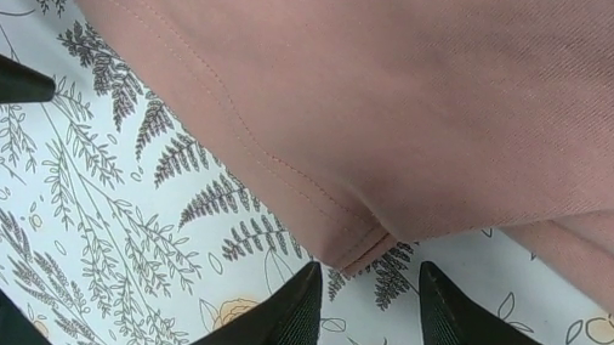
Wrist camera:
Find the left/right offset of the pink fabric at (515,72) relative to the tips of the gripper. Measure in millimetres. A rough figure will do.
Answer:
Should be 33 millimetres to the right.
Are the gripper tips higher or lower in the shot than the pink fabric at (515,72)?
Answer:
In the shot, the gripper tips appear lower than the pink fabric at (515,72).
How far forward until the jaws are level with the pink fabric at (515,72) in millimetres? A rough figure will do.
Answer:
Close to 11 millimetres.
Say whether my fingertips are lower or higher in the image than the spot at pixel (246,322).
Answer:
The fingertips are higher in the image.
